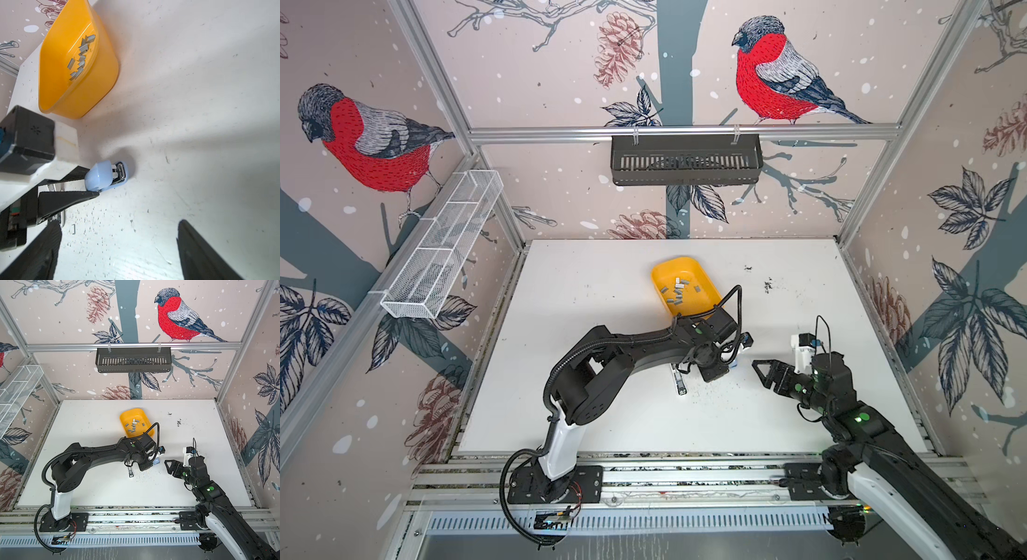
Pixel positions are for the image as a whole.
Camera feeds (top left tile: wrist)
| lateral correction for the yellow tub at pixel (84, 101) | left |
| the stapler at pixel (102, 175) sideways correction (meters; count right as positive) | -0.016 |
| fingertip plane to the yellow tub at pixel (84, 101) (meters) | 0.203 |
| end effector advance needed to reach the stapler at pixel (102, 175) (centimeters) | 7.8 |
